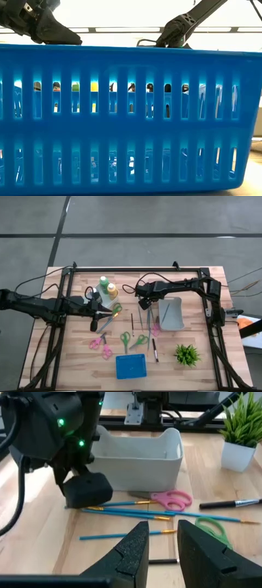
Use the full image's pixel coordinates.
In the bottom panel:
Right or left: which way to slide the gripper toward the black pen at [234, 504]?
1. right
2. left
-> 1
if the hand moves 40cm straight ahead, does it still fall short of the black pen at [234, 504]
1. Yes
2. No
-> 2
